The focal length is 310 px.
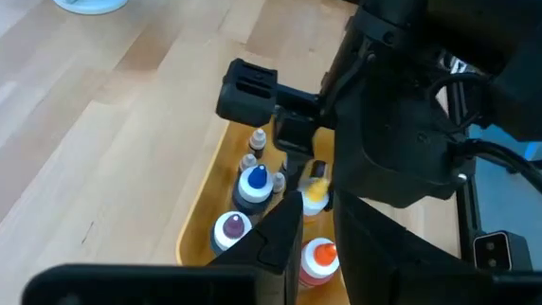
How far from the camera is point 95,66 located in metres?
0.395

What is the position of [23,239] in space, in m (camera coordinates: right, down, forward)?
(-0.226, 0.079, 0.286)

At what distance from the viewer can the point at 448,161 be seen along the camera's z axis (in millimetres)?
151

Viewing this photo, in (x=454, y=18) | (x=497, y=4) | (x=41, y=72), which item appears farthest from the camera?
(x=41, y=72)

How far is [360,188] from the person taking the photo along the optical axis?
0.517ft

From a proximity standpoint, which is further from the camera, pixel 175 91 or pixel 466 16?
pixel 175 91

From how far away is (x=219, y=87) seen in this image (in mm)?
413

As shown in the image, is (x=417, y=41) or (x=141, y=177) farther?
(x=141, y=177)

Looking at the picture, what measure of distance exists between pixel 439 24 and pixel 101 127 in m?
0.349

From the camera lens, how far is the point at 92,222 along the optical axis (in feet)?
0.995

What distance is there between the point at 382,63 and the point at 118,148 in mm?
296

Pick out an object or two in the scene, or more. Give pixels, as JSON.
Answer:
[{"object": "tray", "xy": [204, 226]}]

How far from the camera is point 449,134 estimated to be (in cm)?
15.7

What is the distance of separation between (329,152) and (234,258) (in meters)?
0.314

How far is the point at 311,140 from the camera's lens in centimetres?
20.7

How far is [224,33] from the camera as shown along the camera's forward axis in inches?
18.28

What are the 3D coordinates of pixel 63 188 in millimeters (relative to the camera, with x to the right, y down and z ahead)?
(-210, 36, 314)

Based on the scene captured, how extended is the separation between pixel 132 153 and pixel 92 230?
8.9 cm
